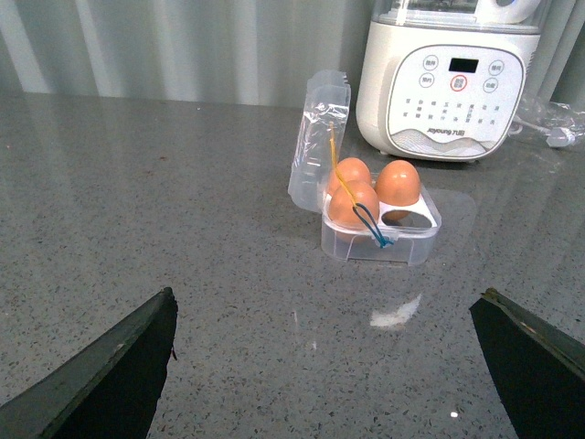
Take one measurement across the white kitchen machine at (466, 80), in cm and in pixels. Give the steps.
Actual size ≈ 19.7 cm
Edge pixels: (361, 80), (524, 80)
Size in pixels = 524 − 361 = 163 px
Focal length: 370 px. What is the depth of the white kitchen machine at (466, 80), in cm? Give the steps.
Distance from the camera = focal length × actual size ÷ size in pixels = 370 × 19.7 ÷ 163 = 44.7 cm
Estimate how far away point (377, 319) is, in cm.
26.1
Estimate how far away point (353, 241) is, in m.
0.302
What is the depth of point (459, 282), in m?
0.300
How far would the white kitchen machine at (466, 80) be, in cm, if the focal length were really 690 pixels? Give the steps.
Distance from the camera = focal length × actual size ÷ size in pixels = 690 × 19.7 ÷ 163 = 83.4 cm
